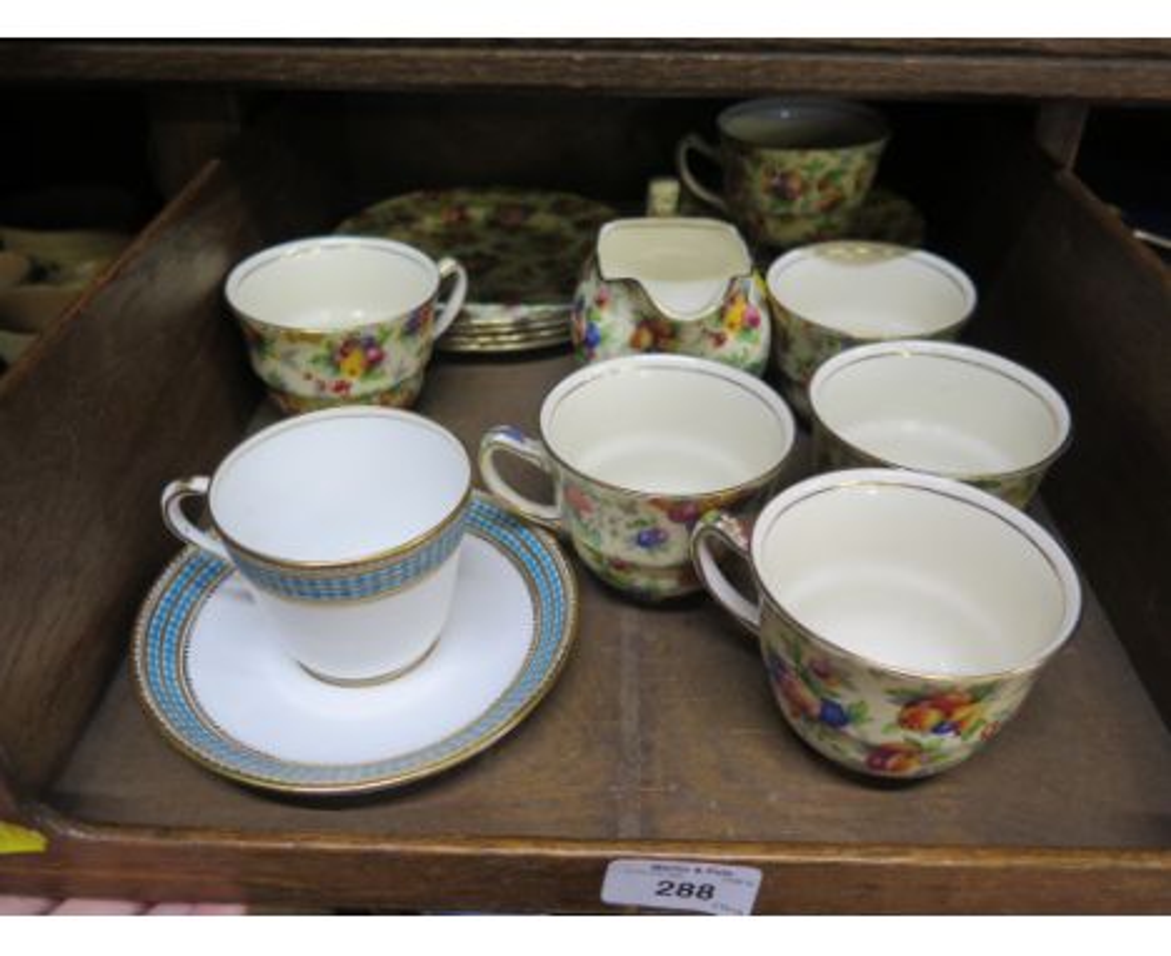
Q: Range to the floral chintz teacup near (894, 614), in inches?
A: ~20.8 inches
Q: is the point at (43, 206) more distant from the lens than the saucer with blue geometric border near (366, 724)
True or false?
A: true
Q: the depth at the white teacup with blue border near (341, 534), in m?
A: ~0.544 metres
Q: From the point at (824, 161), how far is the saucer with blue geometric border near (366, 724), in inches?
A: ~12.3 inches
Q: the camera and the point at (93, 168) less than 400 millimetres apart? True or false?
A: false
